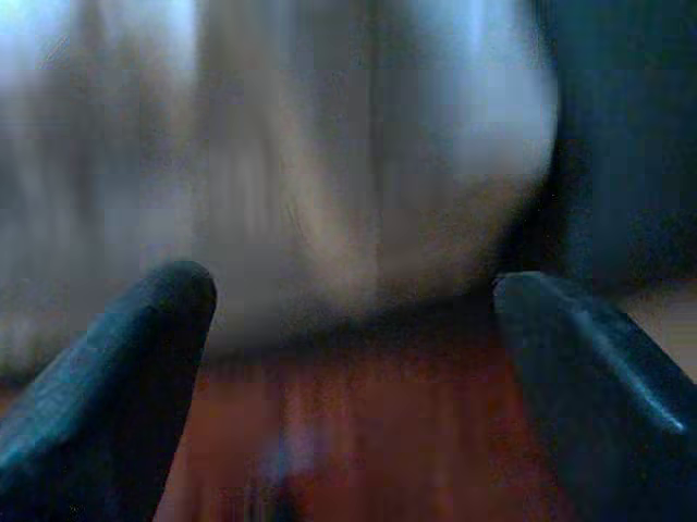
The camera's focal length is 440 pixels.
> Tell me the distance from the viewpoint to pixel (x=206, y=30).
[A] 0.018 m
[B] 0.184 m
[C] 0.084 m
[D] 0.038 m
[B]
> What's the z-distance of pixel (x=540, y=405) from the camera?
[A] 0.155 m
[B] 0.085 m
[B]
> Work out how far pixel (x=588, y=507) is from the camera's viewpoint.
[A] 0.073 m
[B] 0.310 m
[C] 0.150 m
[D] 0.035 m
[A]
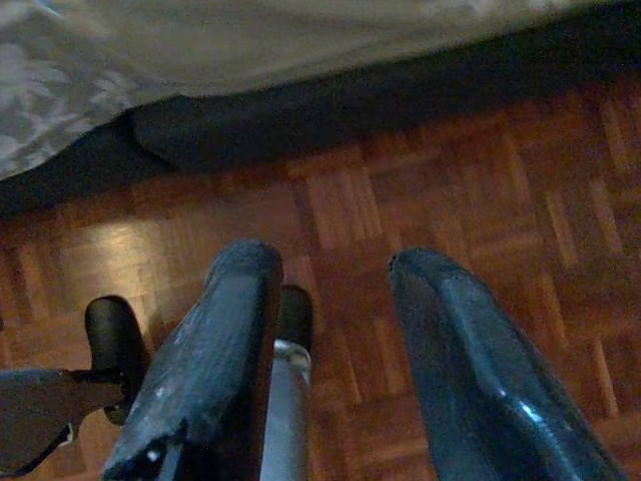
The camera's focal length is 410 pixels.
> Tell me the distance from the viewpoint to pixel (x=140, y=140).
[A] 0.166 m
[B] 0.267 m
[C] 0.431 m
[C]
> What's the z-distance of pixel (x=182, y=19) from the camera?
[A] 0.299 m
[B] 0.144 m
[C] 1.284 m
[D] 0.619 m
[A]
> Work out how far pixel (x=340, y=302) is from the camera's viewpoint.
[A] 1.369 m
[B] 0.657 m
[B]
